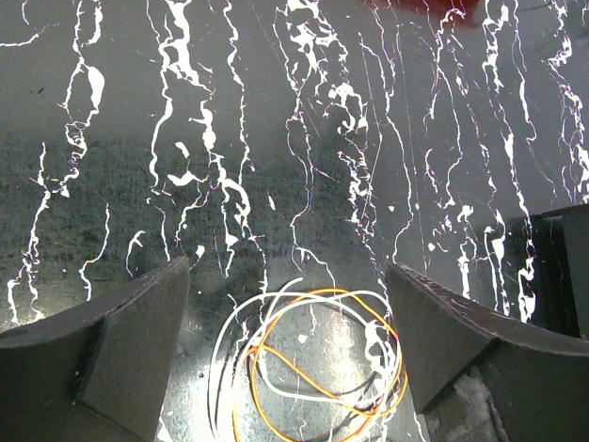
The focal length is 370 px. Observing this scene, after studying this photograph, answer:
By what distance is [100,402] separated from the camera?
0.079 meters

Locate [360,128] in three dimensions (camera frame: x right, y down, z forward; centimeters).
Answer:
(5.4, -7.6, 30.0)

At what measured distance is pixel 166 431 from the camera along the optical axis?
20.7cm

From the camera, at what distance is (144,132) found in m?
0.233

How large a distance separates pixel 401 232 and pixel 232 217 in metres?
0.138

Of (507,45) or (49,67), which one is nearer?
(49,67)

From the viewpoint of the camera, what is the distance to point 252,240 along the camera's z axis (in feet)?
0.812

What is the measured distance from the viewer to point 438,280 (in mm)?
302

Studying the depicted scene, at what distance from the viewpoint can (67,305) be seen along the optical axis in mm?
200

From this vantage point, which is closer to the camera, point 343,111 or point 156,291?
point 156,291

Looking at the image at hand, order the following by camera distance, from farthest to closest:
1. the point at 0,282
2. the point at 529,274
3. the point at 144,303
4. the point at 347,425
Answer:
1. the point at 529,274
2. the point at 347,425
3. the point at 0,282
4. the point at 144,303

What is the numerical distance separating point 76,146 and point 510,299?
14.33 inches

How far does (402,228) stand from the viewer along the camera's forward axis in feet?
0.976

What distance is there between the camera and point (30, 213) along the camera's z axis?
20.1 cm

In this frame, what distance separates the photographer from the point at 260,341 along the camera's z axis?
9.01 inches

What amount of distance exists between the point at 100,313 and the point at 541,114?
467mm

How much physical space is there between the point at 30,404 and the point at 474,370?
8.2 cm

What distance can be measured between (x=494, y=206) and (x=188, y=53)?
29.6 cm

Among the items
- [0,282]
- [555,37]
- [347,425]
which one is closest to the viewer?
[0,282]

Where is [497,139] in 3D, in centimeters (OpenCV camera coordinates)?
(20.2, -8.1, 36.3)

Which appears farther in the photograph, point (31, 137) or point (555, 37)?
point (555, 37)

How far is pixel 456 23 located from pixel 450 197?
0.189 meters

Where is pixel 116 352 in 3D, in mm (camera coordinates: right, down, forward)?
(-42, 31, 85)
